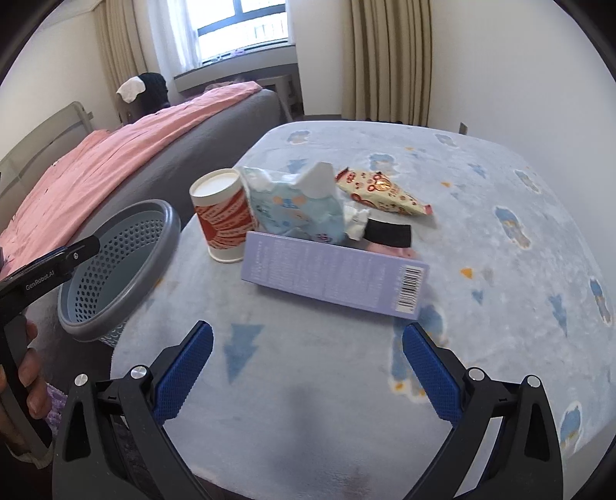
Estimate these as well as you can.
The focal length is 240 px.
distance camera the box at column 331, row 275
Answer in centimetres. Reply in plain English.

From where the picture was taken, the box at column 331, row 275 is about 17.7 cm away.

Are the camera and the spot at column 278, row 444 separated by more than 7 cm? Write 1 for yes and 0 for no.

1

I need the actual distance from the spot at column 203, row 178 to the box at column 331, row 275, not the on-screen one. Answer in centimetres. Reply in plain English.

From the spot at column 203, row 178 to the box at column 331, row 275 it is 16.6 cm.

What's the z-distance of the table at column 501, row 269 from the camera in centimetres? Reply in plain English.

The camera sees the table at column 501, row 269 at a depth of 19.9 cm.

